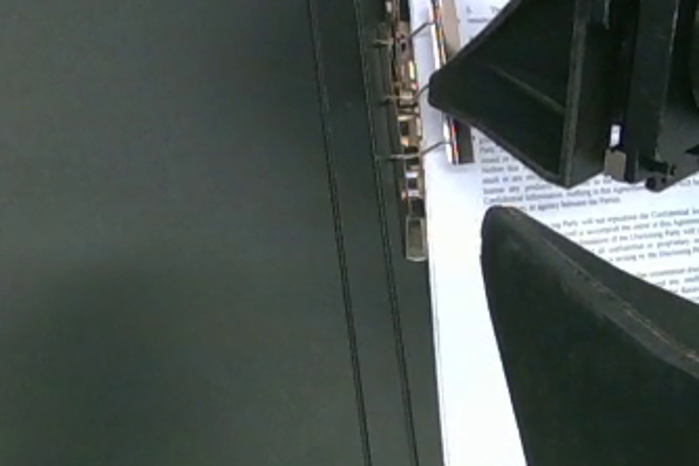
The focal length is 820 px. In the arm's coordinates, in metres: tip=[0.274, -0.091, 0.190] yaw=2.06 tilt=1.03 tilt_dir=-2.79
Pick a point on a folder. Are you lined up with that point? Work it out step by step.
Folder: pixel (116, 17)
Going straight down, the gripper lands at: (155, 233)
Offset right in the picture ≈ -0.017 m
Offset up in the picture ≈ 0.085 m
Picture right, in the arm's axes = (cos(yaw), sin(yaw)) = (cos(2.06), sin(2.06)) = (-0.470, 0.883)
Picture up, in the arm's axes = (-sin(yaw), cos(yaw)) = (-0.883, -0.470)
Move = offset right × picture right + offset up × picture up = -0.017 × (-0.470, 0.883) + 0.085 × (-0.883, -0.470) = (-0.067, -0.055) m
Goal = tip + move = (0.274, -0.091) + (-0.067, -0.055) = (0.207, -0.146) m
Length of the move = √((-0.067)² + (-0.055)²) = 0.087 m
Lined up (within 0.02 m)? 0.087 ≥ 0.02, so no
